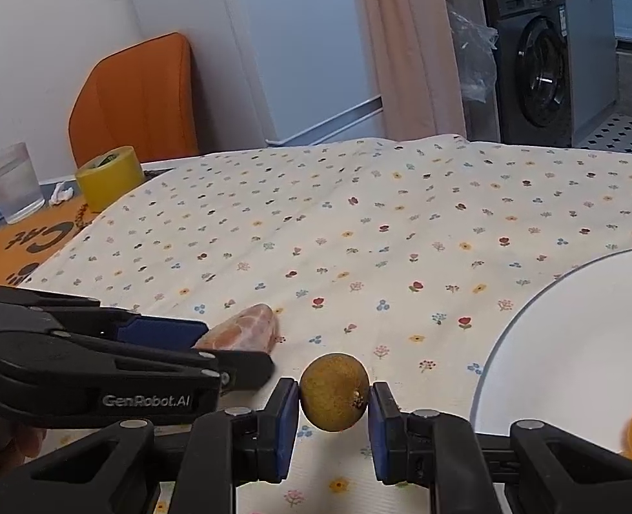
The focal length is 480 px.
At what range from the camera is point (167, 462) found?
0.277 ft

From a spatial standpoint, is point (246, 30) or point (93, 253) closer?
point (93, 253)

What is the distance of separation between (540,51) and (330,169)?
1.50 m

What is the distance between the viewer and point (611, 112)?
83.98 inches

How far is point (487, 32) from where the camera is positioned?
1239 millimetres

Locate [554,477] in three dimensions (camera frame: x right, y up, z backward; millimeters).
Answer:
(37, -35, -64)

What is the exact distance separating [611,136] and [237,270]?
2283 mm

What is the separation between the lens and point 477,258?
0.28 meters

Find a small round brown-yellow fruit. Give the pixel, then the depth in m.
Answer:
(333,392), 0.140 m

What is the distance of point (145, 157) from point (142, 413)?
1075 mm

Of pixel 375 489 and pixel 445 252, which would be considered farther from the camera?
pixel 445 252

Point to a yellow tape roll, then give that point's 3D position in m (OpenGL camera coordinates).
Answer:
(109,175), at (-0.235, 0.093, -0.508)

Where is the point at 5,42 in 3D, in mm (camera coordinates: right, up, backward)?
(-834, 578, -999)

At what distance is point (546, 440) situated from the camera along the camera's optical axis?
78 mm

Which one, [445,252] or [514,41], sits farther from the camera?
[514,41]

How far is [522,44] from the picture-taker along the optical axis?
1444 millimetres

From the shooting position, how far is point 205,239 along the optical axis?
38.7 centimetres

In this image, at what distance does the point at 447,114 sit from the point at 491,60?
303 mm

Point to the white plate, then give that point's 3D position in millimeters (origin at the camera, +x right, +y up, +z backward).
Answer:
(516, 339), at (77, -32, -173)

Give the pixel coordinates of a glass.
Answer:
[10,189]

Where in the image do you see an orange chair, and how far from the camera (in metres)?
(135,95), 1.098 metres

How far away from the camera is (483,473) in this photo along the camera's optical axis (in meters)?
0.07
